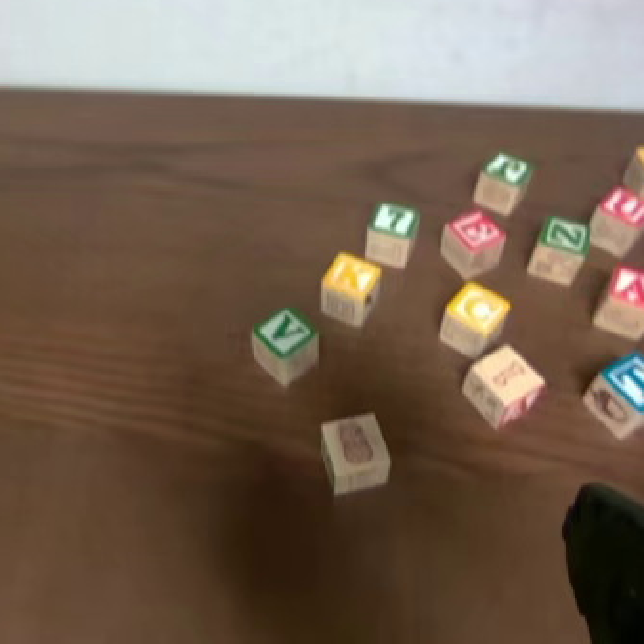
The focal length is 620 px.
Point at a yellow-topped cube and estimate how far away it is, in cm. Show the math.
Position in the image: (354, 274)
Edge pixels: (338, 320), (360, 261)
Size in pixels = √((360 - 338)² + (320 - 261)²) = 63 px
Real size ≈ 4.1 cm
Distance from the camera = focal length · real size / size in pixels = 620 · 4.1 / 63 = 40.3 cm
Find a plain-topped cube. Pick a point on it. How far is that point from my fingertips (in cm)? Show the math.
Where the fingertips would meet: at (251, 521), depth ≈ 9.5 cm
Plain-topped cube: at (354, 444), depth ≈ 32.9 cm
Forward = object depth - fingertip depth = 32.9 - 9.5 = 23.4 cm
Right of the fingertips ≈ 5.2 cm
Down from the fingertips ≈ 4.2 cm
Total distance = √(forward² + right² + down²) = √(23.4² + 5.2² + 4.2²) = 24.3 cm
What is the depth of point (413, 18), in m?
0.507
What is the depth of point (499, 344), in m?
0.396
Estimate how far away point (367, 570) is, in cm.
31.9
